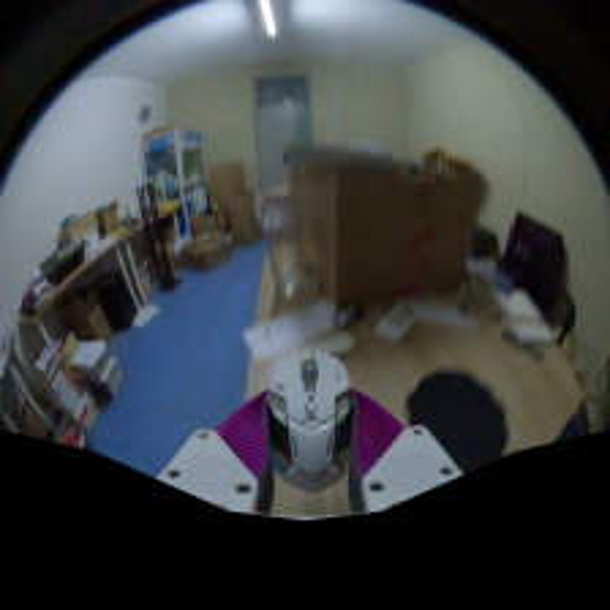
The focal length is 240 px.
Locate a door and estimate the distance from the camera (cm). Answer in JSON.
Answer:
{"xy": [281, 132], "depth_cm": 281.9}

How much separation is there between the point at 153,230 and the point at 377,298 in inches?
94.43

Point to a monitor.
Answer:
(535, 265)

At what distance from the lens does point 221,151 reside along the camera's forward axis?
2887 millimetres

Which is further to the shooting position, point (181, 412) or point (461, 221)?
point (181, 412)

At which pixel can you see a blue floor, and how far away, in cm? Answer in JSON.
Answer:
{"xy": [170, 341], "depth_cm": 155.5}

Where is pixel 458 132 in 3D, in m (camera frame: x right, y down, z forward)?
(1.687, -1.896, 1.623)

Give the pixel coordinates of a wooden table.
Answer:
(518, 396)

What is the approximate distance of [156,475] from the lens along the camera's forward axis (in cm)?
71.1

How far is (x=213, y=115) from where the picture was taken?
254.3cm

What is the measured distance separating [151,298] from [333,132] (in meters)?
3.326

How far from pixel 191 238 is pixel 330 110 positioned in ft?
9.149

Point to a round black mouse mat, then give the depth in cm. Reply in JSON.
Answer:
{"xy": [456, 415], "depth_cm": 29.0}

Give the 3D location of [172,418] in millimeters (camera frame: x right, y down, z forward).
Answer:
(-713, 611, 1025)

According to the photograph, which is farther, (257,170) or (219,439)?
(257,170)

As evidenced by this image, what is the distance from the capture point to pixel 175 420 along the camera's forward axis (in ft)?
3.316

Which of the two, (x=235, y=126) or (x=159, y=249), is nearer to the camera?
(x=159, y=249)

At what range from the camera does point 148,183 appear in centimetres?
172.2

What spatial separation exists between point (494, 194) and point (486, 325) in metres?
1.922

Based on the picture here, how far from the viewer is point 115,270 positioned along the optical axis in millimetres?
1603

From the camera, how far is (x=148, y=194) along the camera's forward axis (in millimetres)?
1805

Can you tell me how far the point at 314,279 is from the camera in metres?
0.686
